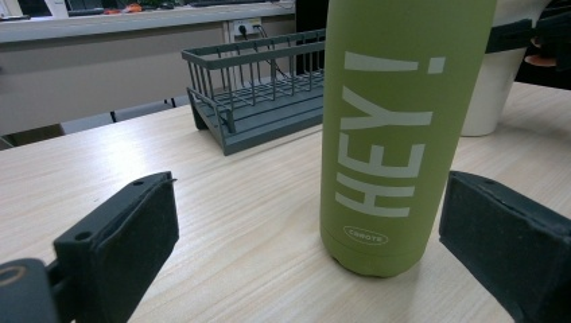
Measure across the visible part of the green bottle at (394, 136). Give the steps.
Actual span ≈ 6.2 cm
Endpoints: (323, 133), (456, 139)
Span in pixels = √((456 − 323)² + (139 − 133)²) = 133 px
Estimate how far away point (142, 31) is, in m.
1.361
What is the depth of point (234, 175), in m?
0.292
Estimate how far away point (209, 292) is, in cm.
17.6
